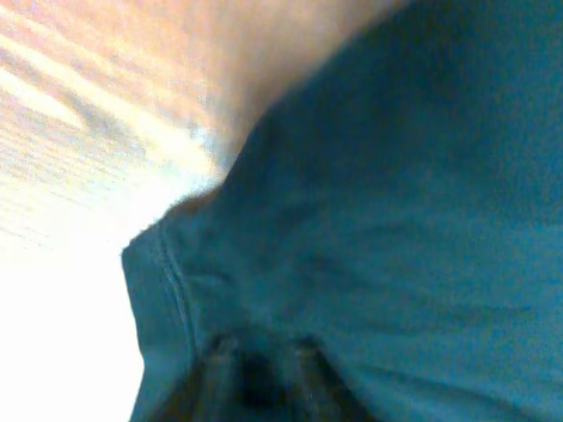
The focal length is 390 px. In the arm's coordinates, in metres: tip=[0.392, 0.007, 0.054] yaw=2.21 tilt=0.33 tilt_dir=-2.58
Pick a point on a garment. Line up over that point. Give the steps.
Garment: pixel (416, 232)
Where the gripper would land: (256, 277)
Gap right in the image ≈ 0.064 m
Gap up in the image ≈ 0.019 m
Image right, in the arm's axes = (cos(yaw), sin(yaw)) = (cos(2.21), sin(2.21)) = (-0.597, 0.803)
Image up, in the arm's axes = (-sin(yaw), cos(yaw)) = (-0.803, -0.597)
Move = gap right × image right + gap up × image up = 0.064 × (-0.597, 0.803) + 0.019 × (-0.803, -0.597) = (-0.053, 0.040) m
Target = tip + move = (0.392, 0.007) + (-0.053, 0.040) = (0.339, 0.047) m
Length of the move = √((-0.053)² + 0.040²) = 0.066 m
Lined up before the move (within 0.02 m)? 0.066 ≥ 0.02, so no
